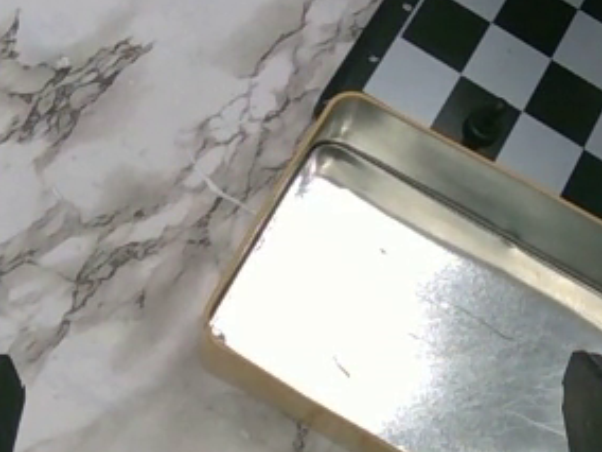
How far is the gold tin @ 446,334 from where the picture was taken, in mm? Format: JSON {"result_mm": 380}
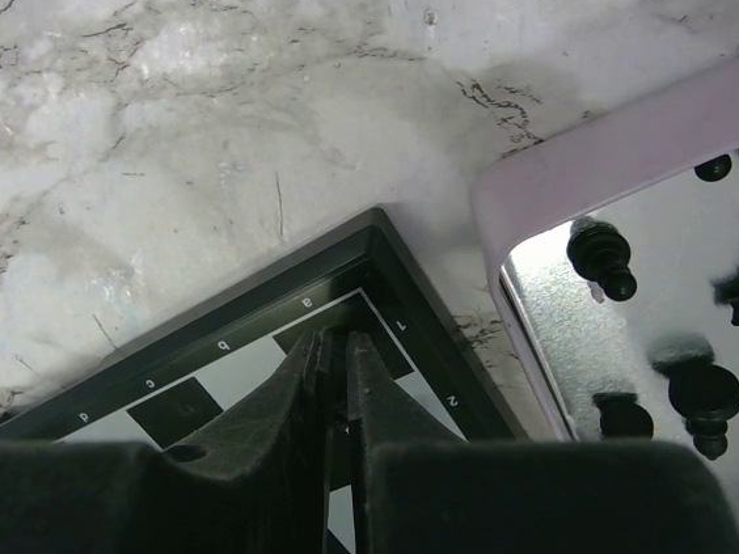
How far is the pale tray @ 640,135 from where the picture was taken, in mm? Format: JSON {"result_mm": 127}
